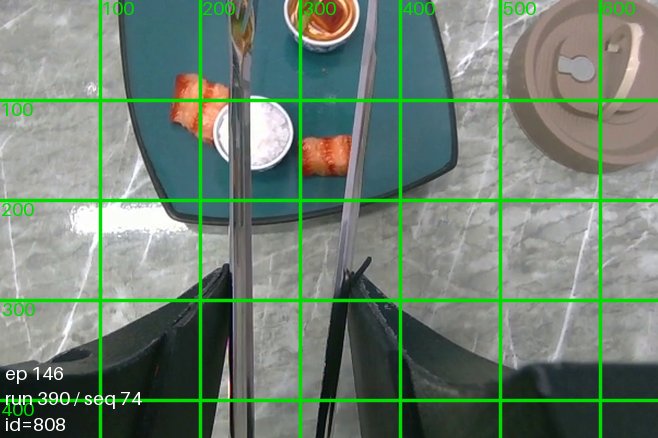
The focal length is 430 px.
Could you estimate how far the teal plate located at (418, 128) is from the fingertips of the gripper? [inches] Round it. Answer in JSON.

{"value_in": 6}

